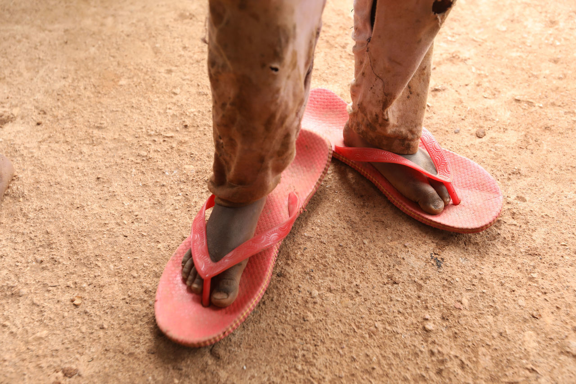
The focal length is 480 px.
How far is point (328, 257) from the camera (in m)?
0.427
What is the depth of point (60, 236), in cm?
43.7
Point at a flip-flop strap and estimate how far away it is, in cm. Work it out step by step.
Position in the image: (403, 161)
Edge pixels: (335, 145), (451, 170)
Size in the image = sqrt((451 - 335)^2 + (170 - 145)^2) = 119 px
True size ≈ 11.3 cm
Depth = focal length * true size / size in the image = 480 * 11.3 / 119 = 45.6 cm
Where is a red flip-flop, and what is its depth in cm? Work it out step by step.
Position in the image: (258, 248)
Edge pixels: (170, 338), (329, 143)
Size in the image = sqrt((329 - 170)^2 + (338 - 143)^2) = 252 px
True size ≈ 20.3 cm
Depth = focal length * true size / size in the image = 480 * 20.3 / 252 = 38.7 cm
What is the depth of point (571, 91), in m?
0.597
